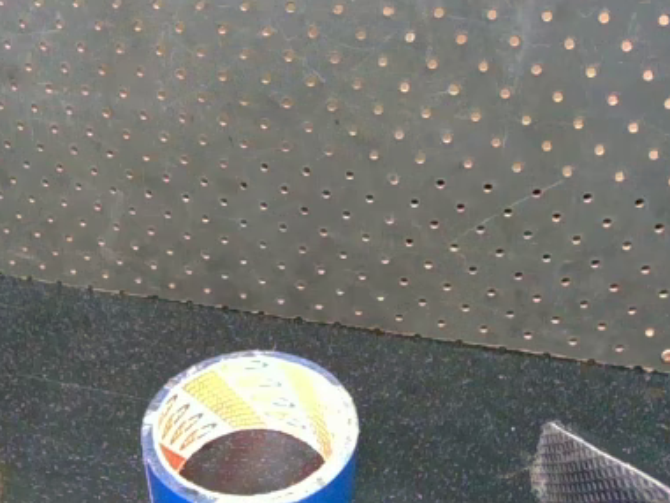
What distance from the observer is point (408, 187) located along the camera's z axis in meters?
0.34

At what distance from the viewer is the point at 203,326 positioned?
375 mm

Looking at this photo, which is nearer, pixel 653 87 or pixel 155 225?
pixel 653 87

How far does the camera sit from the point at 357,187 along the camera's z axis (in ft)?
1.13

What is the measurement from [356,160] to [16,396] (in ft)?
0.78

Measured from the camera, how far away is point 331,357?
1.167 ft

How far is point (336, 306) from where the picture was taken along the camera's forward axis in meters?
0.38

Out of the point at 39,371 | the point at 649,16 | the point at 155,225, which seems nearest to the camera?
the point at 649,16

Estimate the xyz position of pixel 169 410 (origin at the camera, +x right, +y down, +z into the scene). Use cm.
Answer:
(-7.3, 7.0, 24.5)

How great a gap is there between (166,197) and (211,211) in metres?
0.03

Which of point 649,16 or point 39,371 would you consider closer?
point 649,16

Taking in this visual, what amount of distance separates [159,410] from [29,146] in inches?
9.02

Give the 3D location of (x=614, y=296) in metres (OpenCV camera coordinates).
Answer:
(0.157, 0.026, 0.346)

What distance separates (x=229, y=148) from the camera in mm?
345

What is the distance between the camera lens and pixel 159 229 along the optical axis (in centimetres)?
37.7

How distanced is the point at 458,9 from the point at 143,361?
263mm

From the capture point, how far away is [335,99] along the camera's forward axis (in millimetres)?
324

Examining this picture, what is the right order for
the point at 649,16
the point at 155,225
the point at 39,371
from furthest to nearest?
the point at 155,225, the point at 39,371, the point at 649,16

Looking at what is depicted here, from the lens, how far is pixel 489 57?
30.4cm

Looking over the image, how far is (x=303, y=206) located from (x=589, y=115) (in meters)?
0.16

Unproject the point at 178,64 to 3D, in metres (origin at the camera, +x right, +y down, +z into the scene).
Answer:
(-0.092, -0.109, 0.329)

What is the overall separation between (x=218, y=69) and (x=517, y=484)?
0.27 m
